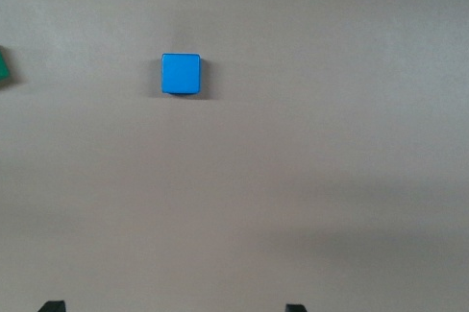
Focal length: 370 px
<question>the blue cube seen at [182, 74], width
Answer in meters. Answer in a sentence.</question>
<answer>The real-world width of the blue cube seen at [182, 74] is close to 0.052 m.</answer>
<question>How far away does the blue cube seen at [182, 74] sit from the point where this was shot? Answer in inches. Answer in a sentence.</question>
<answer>Seen from the camera, the blue cube seen at [182, 74] lies at a depth of 18.8 in.</answer>
